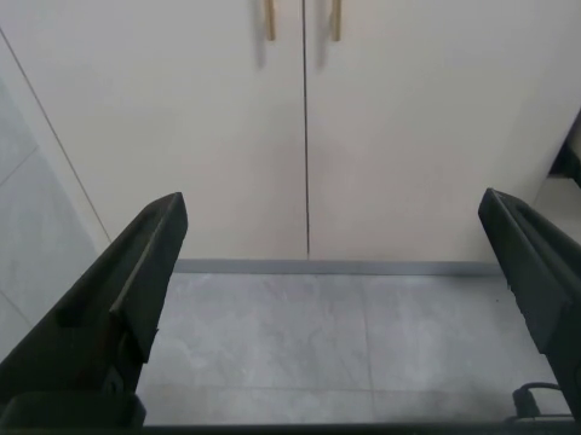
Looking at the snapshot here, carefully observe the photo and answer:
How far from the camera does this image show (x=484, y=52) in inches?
20.95

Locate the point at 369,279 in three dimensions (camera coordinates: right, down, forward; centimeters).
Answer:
(19.4, 15.1, 94.9)

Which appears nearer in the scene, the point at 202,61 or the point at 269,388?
the point at 202,61

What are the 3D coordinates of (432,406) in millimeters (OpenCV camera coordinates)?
(271, 360, 729)

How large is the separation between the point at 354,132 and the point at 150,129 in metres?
0.329

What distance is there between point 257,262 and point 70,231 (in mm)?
395

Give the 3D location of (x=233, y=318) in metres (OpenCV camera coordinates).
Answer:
(-0.128, 0.229, 0.898)

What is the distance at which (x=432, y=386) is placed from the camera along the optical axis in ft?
2.481

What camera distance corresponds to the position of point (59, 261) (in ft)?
2.440

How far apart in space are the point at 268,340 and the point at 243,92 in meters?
0.522

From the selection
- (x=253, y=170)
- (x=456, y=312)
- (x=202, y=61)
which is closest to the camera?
(x=202, y=61)

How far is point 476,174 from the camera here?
675mm

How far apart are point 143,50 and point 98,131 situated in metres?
0.171

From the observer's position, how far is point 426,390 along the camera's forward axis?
2.461ft

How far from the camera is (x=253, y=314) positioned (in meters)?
0.903

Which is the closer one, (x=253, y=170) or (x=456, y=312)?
(x=253, y=170)

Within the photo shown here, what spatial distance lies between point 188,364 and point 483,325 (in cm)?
63.8

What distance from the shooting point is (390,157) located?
0.663 metres

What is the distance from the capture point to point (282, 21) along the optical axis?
0.525 m

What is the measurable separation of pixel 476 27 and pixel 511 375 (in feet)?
2.129

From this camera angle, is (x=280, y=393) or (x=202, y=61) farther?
(x=280, y=393)

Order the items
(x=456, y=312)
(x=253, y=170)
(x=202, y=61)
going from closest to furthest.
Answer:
1. (x=202, y=61)
2. (x=253, y=170)
3. (x=456, y=312)

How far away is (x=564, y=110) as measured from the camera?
0.581 m
